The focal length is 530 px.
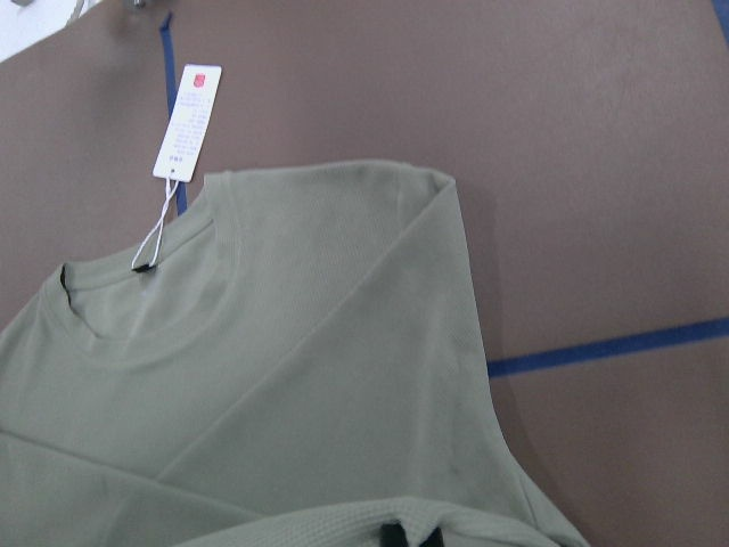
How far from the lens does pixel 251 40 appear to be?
433 mm

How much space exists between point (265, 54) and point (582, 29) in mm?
238

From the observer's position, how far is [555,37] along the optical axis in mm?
344

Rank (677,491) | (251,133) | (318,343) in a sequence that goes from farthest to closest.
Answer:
1. (251,133)
2. (318,343)
3. (677,491)

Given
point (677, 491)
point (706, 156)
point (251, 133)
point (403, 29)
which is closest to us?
point (677, 491)

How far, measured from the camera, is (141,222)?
1.442 feet

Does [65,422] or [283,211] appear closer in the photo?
[283,211]

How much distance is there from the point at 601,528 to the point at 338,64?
13.83 inches

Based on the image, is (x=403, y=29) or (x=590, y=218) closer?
(x=590, y=218)

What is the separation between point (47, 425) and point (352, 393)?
0.897 ft

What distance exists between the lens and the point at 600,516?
0.945ft

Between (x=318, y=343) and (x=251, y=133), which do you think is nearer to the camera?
(x=318, y=343)

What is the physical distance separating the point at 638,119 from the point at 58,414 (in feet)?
1.575

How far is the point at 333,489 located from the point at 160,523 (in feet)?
0.465

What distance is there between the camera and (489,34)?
0.360 metres

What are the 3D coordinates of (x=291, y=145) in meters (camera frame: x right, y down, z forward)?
(-0.057, -0.097, 0.402)

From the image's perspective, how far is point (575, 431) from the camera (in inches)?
11.79

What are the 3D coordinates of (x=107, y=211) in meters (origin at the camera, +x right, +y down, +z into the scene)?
(-0.223, -0.052, 0.455)

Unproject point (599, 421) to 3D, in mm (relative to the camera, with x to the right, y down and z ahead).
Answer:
(131, 84, 296)

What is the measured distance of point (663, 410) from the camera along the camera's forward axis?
0.940ft

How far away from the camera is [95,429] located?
41.6 cm

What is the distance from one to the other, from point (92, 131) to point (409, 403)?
14.83 inches

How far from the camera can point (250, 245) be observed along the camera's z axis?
396 mm
